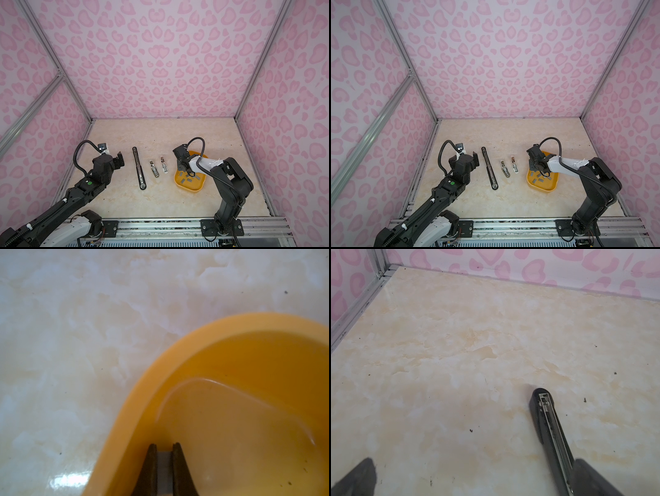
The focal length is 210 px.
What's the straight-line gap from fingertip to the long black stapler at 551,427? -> Approximately 19.8 centimetres.
